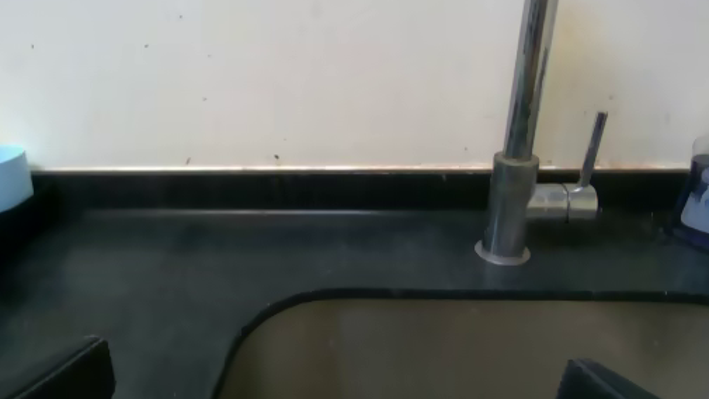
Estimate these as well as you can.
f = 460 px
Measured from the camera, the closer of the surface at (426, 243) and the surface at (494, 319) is the surface at (494, 319).
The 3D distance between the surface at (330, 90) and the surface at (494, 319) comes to 28.2 centimeters.
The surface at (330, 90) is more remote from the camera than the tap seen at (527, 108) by 9.9 centimeters.
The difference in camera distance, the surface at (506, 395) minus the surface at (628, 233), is -8.7 centimeters.
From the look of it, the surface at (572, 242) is 47.2 centimeters from the camera.
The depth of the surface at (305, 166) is 52.2 centimeters.
